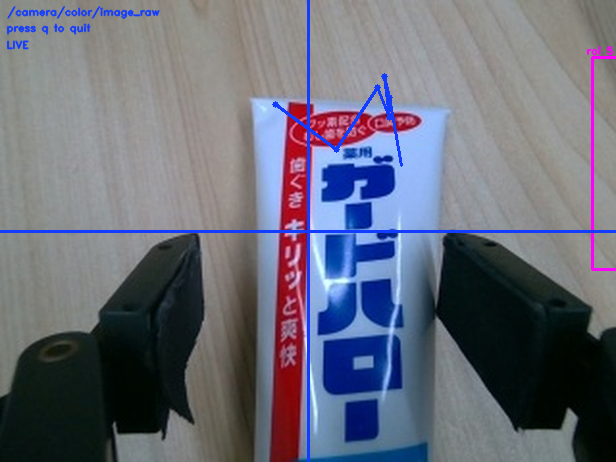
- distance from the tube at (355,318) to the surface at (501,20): 0.126 m.
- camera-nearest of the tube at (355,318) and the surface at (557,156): The tube at (355,318).
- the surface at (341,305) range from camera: 0.103 m.
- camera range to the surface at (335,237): 0.107 m.
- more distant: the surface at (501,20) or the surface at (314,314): The surface at (501,20).
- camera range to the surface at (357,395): 0.099 m.
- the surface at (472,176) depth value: 0.140 m.
